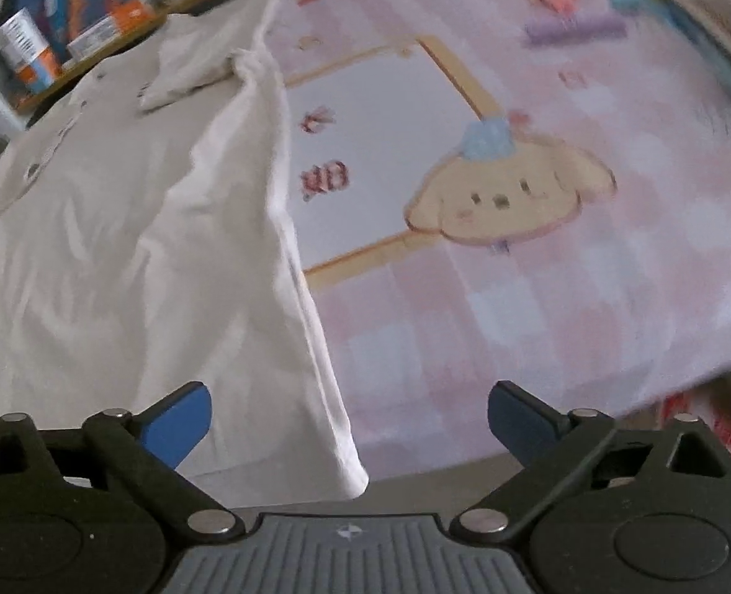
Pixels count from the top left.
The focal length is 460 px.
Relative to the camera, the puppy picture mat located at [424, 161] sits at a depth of 9.8 in.
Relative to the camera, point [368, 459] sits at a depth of 7.4 in.
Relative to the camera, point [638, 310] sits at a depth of 6.7 in.
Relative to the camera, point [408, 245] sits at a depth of 8.8 in.
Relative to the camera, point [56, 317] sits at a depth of 10.8 in.
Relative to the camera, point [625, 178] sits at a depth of 7.9 in.
